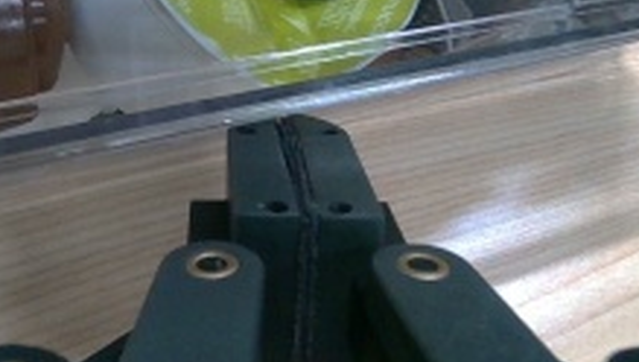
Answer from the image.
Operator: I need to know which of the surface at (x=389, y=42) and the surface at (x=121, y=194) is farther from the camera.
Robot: the surface at (x=121, y=194)
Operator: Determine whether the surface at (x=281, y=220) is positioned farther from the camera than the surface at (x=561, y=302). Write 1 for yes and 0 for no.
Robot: 0
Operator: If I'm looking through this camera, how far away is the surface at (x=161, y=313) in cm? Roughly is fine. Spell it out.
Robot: seven centimetres
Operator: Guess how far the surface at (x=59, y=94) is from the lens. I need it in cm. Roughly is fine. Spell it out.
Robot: ten centimetres
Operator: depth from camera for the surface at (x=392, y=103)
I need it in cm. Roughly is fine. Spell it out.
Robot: twenty-one centimetres
